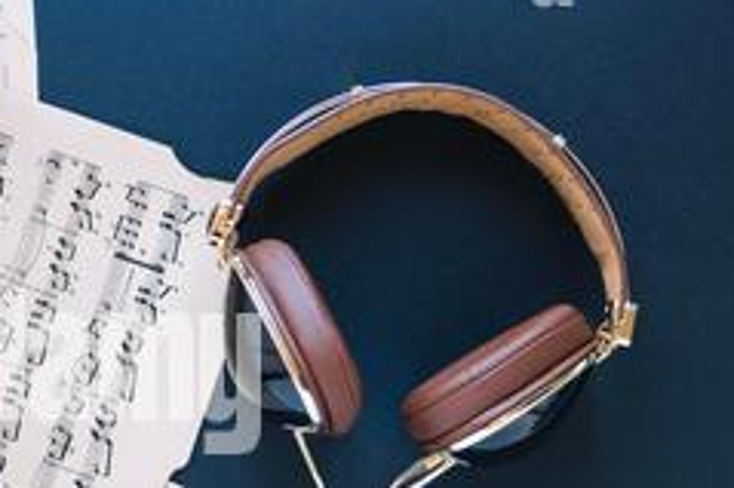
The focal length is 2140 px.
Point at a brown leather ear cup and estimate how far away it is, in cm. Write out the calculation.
Location: (305, 329)
Endpoints: (262, 244), (351, 425)
Size in the image = √((351 - 262)² + (425 - 244)²) = 202 px
Actual size ≈ 8.8 cm
Depth = focal length × actual size / size in the image = 2140 × 8.8 / 202 = 93.2 cm
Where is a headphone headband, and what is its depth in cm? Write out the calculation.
Location: (480, 115)
Endpoints: (277, 130), (612, 213)
Size in the image = √((612 - 277)² + (213 - 130)²) = 345 px
Actual size ≈ 15.4 cm
Depth = focal length × actual size / size in the image = 2140 × 15.4 / 345 = 95.5 cm
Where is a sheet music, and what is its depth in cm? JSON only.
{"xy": [69, 336], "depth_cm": 101.8}
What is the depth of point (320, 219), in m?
1.005
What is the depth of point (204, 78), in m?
1.003
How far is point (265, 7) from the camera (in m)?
1.000
